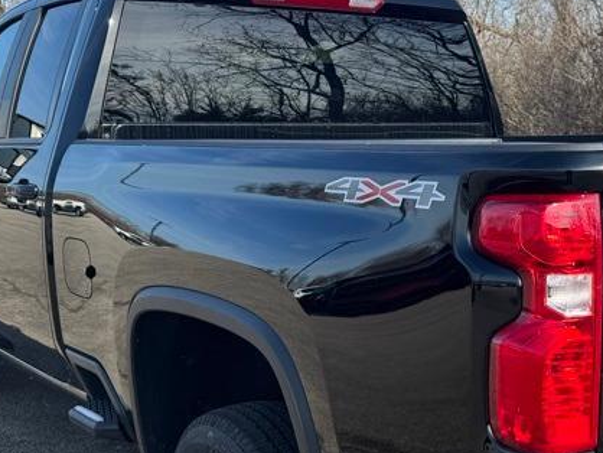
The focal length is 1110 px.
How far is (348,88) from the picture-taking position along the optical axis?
14.4ft

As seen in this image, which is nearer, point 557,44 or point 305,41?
point 305,41

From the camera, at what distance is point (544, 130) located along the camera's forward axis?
46.9 ft

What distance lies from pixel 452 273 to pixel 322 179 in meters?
0.55

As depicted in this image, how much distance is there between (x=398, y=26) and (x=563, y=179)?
259 centimetres

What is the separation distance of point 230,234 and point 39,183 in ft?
4.64

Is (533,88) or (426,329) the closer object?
(426,329)

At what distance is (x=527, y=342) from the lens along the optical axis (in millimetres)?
2079

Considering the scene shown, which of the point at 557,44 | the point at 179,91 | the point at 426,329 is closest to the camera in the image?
the point at 426,329

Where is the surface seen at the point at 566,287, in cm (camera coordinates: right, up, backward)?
(50, -11, -207)

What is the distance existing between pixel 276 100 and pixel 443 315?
2192 mm

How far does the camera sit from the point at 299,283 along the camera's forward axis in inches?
102

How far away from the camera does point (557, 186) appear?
206 cm

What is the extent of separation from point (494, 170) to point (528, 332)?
0.32m

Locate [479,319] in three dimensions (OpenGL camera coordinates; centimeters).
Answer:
(35, -18, -213)

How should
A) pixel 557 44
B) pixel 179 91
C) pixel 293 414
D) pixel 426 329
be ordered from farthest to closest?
pixel 557 44 > pixel 179 91 > pixel 293 414 > pixel 426 329

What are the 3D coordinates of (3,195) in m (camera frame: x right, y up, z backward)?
(-1.12, 0.11, -4.46)

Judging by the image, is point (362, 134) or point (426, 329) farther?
point (362, 134)

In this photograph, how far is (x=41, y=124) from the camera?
4358 millimetres

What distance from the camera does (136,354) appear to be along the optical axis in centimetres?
346

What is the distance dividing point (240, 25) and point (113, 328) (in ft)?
4.27

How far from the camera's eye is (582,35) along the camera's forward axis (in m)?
13.7

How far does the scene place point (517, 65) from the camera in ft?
50.4
